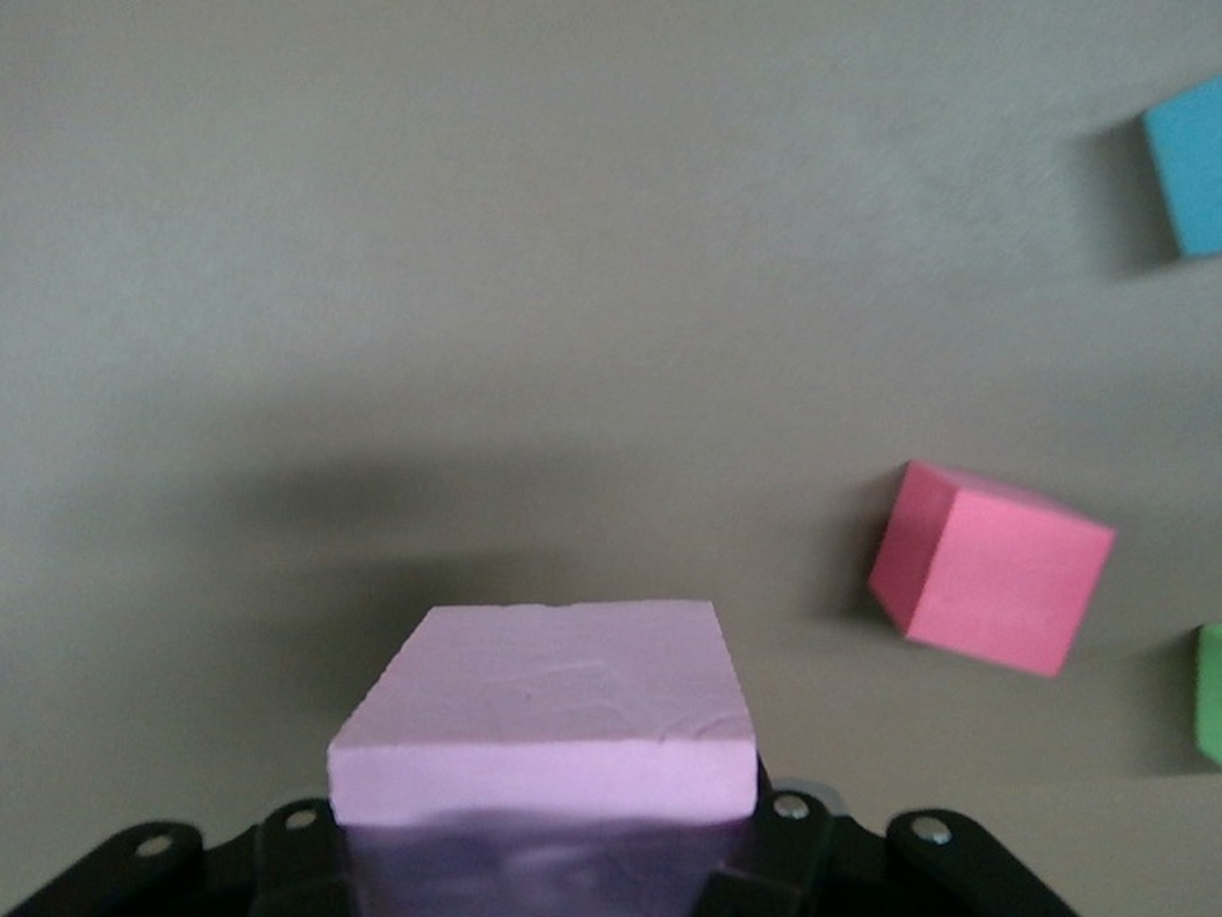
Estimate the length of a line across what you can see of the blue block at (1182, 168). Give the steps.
True size: about 6.0 cm
Edge pixels: (1182, 94), (1182, 253)
Size in the image = 253 - 94 = 159 px
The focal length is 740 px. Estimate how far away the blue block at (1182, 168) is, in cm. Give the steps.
Depth = focal length * true size / size in the image = 740 * 6.0 / 159 = 27.9 cm
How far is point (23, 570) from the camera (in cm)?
36.8
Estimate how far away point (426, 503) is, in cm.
34.4
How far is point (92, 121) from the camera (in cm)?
32.4
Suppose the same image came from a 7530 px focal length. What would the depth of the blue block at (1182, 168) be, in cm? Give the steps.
Depth = focal length * true size / size in the image = 7530 * 6.0 / 159 = 284.2 cm
